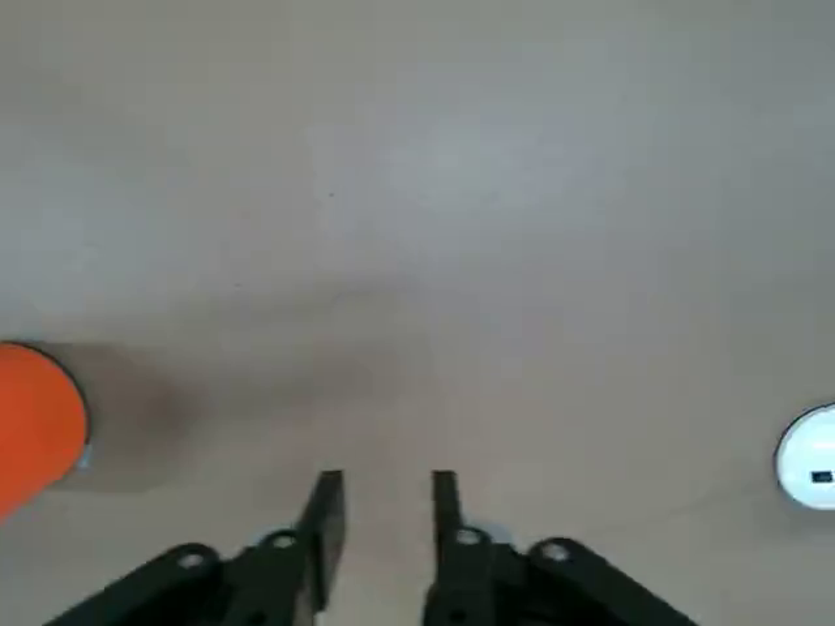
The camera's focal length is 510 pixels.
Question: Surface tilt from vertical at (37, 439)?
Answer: around 0 degrees

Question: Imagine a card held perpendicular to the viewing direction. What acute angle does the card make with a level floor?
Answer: around 10 degrees

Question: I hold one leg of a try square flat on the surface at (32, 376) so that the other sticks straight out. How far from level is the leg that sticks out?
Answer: around 1 degree

